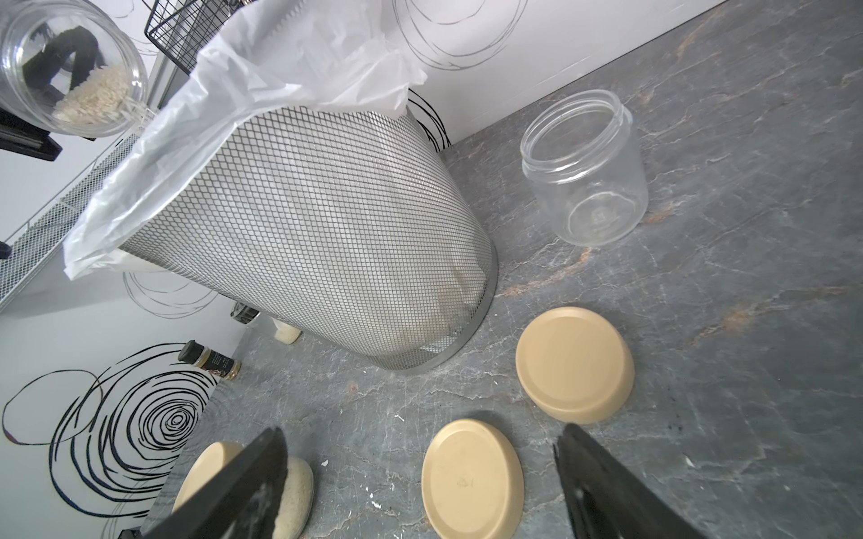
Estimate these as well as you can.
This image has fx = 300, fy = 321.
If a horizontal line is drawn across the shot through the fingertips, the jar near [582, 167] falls above it.
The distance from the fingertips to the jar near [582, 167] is 21.2 cm.
